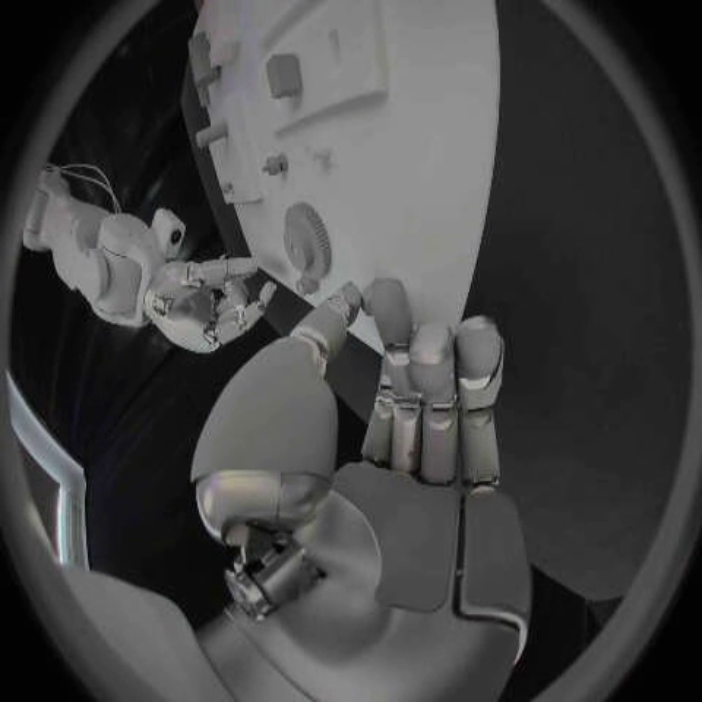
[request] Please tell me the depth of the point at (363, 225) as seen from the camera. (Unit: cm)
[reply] 12.8 cm
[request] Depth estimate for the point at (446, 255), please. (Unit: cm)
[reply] 10.1 cm
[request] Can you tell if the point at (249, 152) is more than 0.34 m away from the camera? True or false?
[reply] False
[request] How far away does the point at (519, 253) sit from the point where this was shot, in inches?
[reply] 2.9 in
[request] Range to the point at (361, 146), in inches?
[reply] 3.7 in
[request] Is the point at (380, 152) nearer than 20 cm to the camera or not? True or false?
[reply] True
